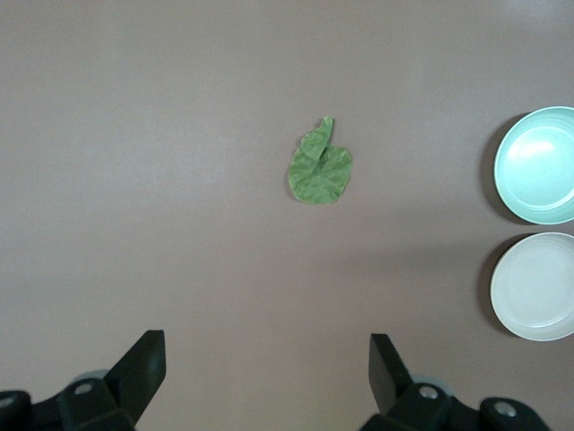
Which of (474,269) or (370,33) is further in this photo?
(474,269)

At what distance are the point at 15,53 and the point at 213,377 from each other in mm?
665

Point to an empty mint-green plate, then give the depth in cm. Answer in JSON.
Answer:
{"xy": [541, 166], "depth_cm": 60.0}

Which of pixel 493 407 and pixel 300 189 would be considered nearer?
pixel 493 407

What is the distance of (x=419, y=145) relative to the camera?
0.60m

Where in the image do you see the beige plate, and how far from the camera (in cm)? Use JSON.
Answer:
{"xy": [536, 285], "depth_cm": 62.7}

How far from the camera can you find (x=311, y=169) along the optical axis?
23.39 inches

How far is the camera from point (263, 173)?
1.999ft

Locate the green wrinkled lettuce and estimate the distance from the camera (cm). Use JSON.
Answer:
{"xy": [318, 167], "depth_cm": 59.6}

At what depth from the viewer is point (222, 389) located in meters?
0.65

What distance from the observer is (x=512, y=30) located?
582 mm

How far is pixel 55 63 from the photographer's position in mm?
588

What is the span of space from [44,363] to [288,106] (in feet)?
2.15

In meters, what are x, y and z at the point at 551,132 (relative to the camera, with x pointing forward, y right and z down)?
(0.594, 0.451, -0.150)

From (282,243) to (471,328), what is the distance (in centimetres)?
38.5

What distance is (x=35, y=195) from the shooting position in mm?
613

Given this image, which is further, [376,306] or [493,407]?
[376,306]

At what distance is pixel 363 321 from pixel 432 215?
230 millimetres

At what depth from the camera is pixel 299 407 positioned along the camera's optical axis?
658mm

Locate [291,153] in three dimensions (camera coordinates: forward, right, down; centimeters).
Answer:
(60.6, 0.2, -11.5)
